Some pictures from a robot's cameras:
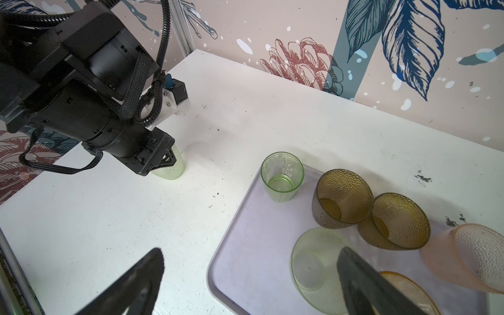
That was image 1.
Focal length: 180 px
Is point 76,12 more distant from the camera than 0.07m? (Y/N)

Y.

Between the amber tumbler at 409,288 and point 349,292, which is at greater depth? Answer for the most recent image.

The amber tumbler at 409,288.

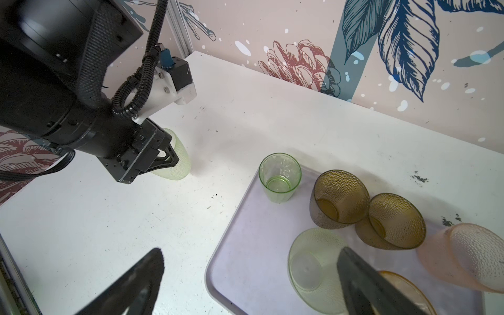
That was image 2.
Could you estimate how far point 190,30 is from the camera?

Around 0.662m.

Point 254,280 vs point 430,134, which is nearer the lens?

Point 254,280.

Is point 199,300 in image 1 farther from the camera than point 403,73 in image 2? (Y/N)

N.

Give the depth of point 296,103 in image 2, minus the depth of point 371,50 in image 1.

0.101m.

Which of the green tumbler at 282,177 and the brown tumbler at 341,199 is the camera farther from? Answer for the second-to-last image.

The green tumbler.

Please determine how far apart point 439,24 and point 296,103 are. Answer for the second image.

Around 0.292m.

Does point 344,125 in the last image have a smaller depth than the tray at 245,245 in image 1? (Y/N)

N.

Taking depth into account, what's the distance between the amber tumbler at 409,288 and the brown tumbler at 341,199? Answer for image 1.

Around 0.138m.

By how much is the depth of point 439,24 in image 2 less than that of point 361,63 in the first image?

0.111m.

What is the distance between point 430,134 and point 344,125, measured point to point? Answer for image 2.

Around 0.187m.

